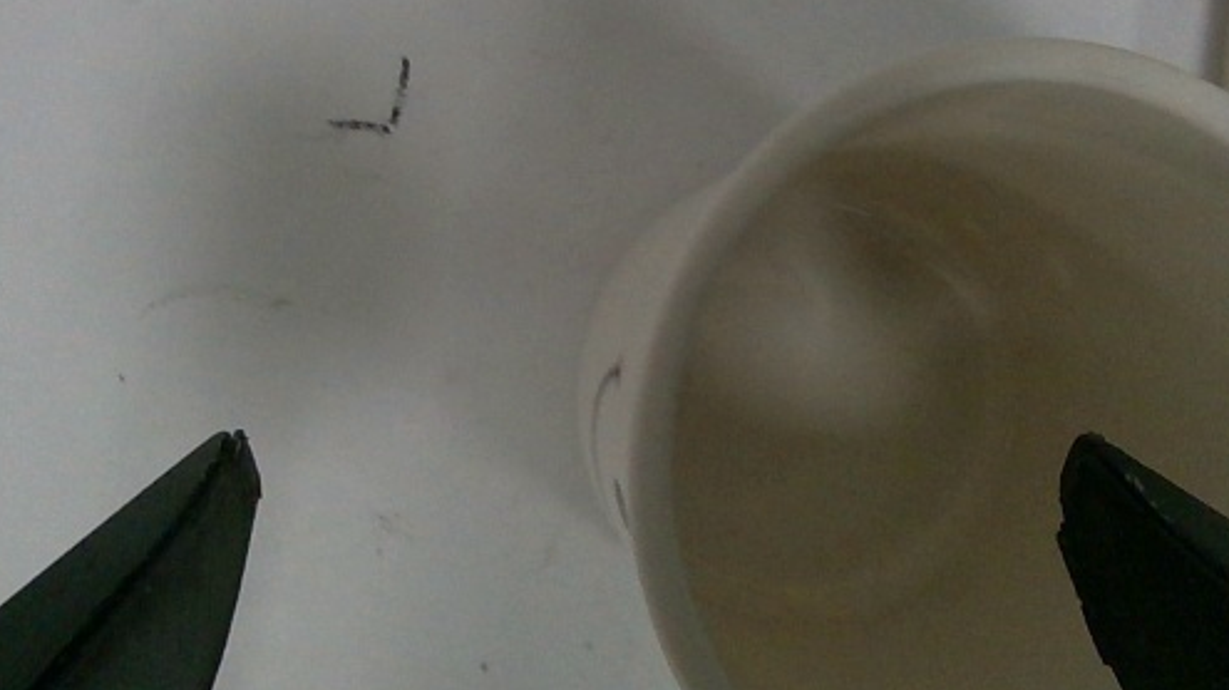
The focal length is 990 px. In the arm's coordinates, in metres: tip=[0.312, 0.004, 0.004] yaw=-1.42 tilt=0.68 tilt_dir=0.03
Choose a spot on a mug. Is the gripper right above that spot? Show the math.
Mug: at (947, 445)
Going straight down, the gripper lands at: (634, 441)
Error right in the picture ≈ 0.075 m
Error up in the picture ≈ -0.005 m
Picture right, in the arm's axes = (cos(yaw), sin(yaw)) = (cos(-1.42), sin(-1.42)) = (0.150, -0.989)
Picture up, in the arm's axes = (-sin(yaw), cos(yaw)) = (0.989, 0.150)
Move = error right * picture right + error up * picture up = 0.075 * (0.150, -0.989) + (-0.005) * (0.989, 0.150) = (0.006, -0.075) m
Target = tip + move = (0.312, 0.004) + (0.006, -0.075) = (0.318, -0.071) m
Length of the move = sqrt(0.006^2 + (-0.075)^2) = 0.075 m
Lined up (within 0.02 m)? 0.075 >= 0.02, so no
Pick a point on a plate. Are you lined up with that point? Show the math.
Plate: at (847, 343)
Going straight down, the gripper lands at: (634, 441)
Error right in the picture ≈ 0.056 m
Error up in the picture ≈ 0.014 m
Picture right, in the arm's axes = (cos(yaw), sin(yaw)) = (cos(-1.42), sin(-1.42)) = (0.150, -0.989)
Picture up, in the arm's axes = (-sin(yaw), cos(yaw)) = (0.989, 0.150)
Move = error right * picture right + error up * picture up = 0.056 * (0.150, -0.989) + 0.014 * (0.989, 0.150) = (0.022, -0.053) m
Target = tip + move = (0.312, 0.004) + (0.022, -0.053) = (0.334, -0.049) m
Length of the move = sqrt(0.022^2 + (-0.053)^2) = 0.057 m
Lined up (within 0.02 m)? 0.057 >= 0.02, so no
